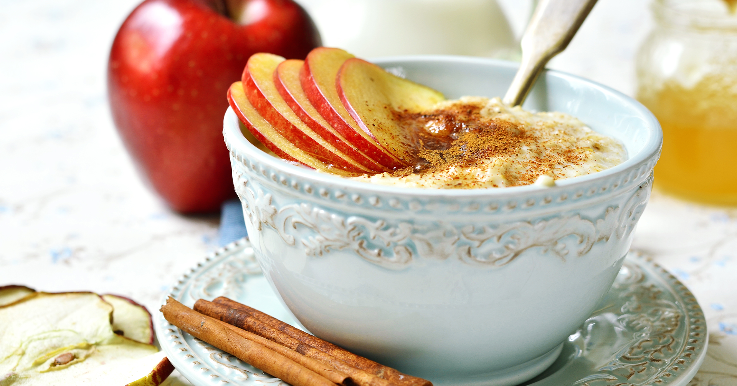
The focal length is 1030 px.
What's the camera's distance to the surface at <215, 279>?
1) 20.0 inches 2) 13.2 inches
2
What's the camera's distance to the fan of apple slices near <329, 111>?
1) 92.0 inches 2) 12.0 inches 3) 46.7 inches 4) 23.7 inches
2
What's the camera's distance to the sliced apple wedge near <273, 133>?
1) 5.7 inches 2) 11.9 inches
2
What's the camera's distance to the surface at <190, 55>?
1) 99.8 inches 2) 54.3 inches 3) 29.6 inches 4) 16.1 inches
4
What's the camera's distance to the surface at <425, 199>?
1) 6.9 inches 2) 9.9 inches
2
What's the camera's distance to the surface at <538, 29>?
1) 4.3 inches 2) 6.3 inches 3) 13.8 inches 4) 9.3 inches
3
